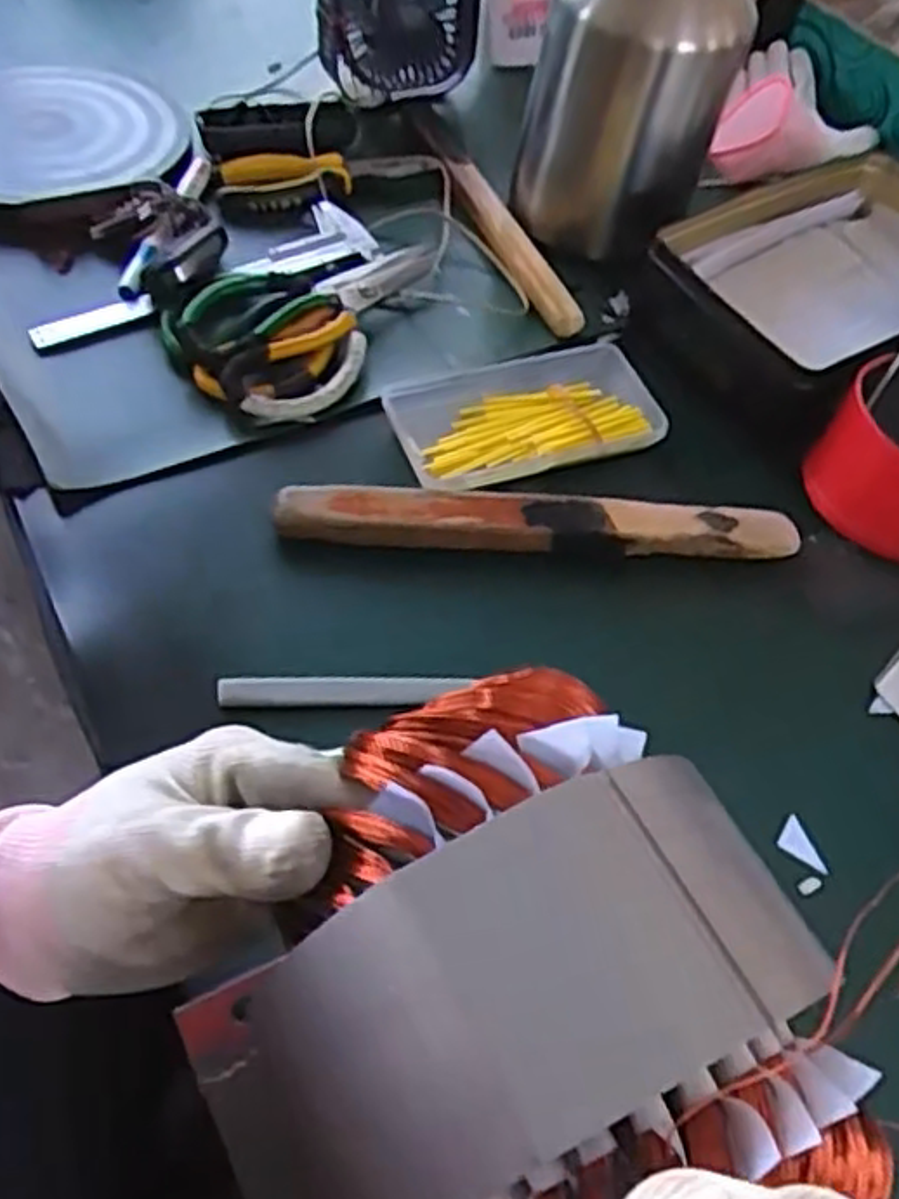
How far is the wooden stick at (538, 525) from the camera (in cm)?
54.1
